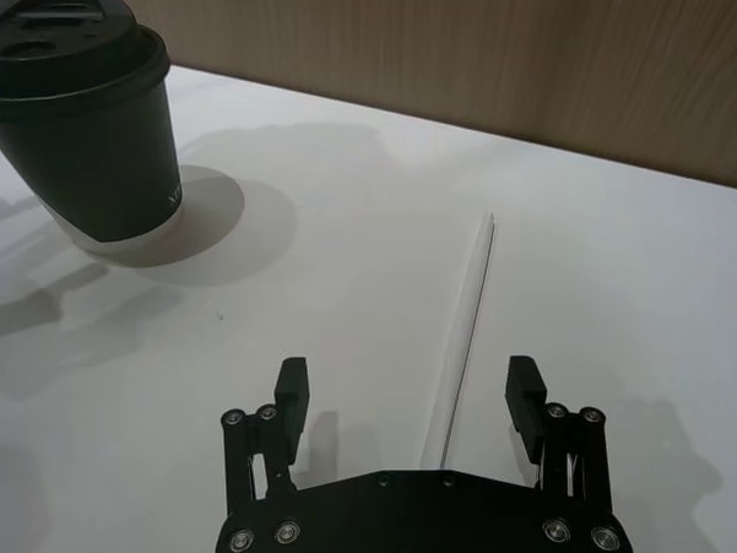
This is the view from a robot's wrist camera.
pixel (432, 532) camera distance = 4 in
pixel (432, 532) to pixel (153, 478) dist = 5 in
camera proximity pixel (715, 3) vs pixel (31, 54) = pixel (31, 54)
pixel (722, 411) camera depth = 8 in
less depth (pixel (153, 478) vs pixel (20, 184)) = pixel (153, 478)
pixel (652, 386) distance to camera = 9 in
